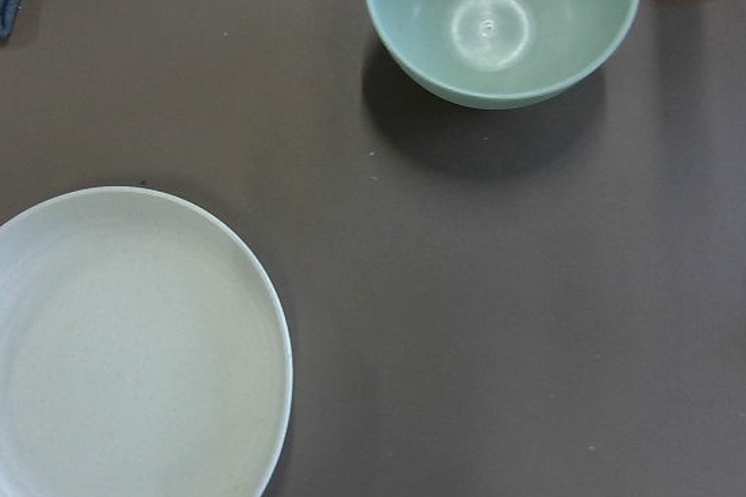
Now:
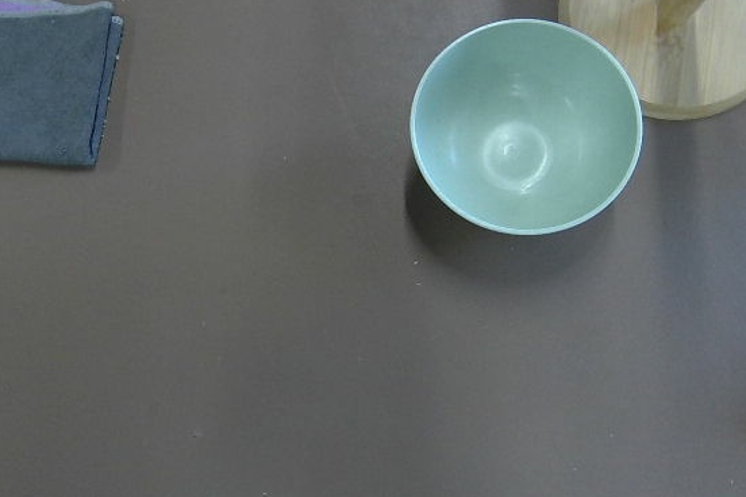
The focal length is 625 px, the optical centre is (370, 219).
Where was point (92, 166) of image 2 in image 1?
[5, 39]
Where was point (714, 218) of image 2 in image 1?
[723, 108]
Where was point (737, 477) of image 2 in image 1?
[745, 408]
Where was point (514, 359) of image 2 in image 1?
[481, 265]
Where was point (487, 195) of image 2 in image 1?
[456, 72]
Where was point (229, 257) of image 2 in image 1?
[153, 143]
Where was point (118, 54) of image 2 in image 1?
out of view
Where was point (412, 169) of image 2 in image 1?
[371, 45]
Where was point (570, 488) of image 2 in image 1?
[543, 416]
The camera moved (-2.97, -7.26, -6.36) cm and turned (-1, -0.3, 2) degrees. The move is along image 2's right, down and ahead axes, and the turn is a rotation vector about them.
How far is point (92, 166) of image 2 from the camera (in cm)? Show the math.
Same point in image 1: (5, 39)
Lens distortion: small
Without the rotation = (5, 39) rotated by (1, 0.3, -2) degrees = (1, 41)
Parallax in y = 41 - 166 = -125 px
Pixels from centre = 41 - 219 = -178 px
Depth = (focal length * move down - pixels from centre * move ahead) / parallax = (625 * (-7.26) - (-178) * (-6.36)) / (-125) = (-4537.5 - 1132.08) / (-125) = -5669.58 / (-125) = 45.4 cm
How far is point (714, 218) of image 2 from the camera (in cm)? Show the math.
Same point in image 1: (723, 108)
Lens distortion: small
Without the rotation = (723, 108) rotated by (1, 0.3, -2) degrees = (724, 84)
Parallax in y = 84 - 218 = -134 px
Pixels from centre = 84 - 219 = -135 px
Depth = (focal length * move down - pixels from centre * move ahead) / parallax = (625 * (-7.26) - (-135) * (-6.36)) / (-134) = (-4537.5 - 858.6) / (-134) = -5396.1 / (-134) = 40.3 cm
